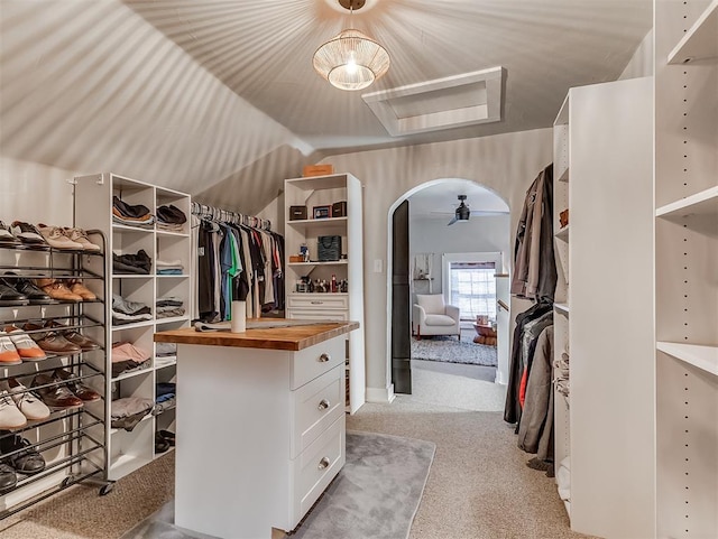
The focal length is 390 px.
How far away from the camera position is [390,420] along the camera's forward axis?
309cm

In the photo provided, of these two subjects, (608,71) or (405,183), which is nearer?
(608,71)

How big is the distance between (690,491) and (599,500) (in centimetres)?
106

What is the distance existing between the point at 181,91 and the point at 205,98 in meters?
0.17

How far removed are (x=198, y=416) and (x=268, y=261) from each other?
2013mm

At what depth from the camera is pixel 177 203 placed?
2822mm

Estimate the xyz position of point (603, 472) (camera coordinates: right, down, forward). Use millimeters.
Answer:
(1050, 874, 1666)

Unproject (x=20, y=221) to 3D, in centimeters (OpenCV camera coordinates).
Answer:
(-182, -26, 208)

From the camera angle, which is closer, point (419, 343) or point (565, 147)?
point (565, 147)

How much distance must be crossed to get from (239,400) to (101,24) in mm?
1734

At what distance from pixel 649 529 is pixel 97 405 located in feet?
9.17

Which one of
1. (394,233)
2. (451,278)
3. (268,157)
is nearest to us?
(268,157)

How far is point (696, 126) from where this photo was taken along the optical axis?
0.84 metres

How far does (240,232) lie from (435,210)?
14.4 ft

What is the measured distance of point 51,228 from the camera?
203 centimetres

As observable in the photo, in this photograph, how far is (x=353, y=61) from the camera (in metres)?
1.71

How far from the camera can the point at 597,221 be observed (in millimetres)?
1678

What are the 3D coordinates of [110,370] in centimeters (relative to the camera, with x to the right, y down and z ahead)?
(-141, 57, 220)

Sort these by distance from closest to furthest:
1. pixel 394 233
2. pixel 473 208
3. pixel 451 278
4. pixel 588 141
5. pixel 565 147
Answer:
pixel 588 141 → pixel 565 147 → pixel 394 233 → pixel 473 208 → pixel 451 278

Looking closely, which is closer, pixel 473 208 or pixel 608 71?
pixel 608 71

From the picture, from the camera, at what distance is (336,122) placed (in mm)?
3055

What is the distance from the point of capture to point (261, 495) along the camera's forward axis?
1.59 meters

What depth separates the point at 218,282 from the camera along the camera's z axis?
304 centimetres
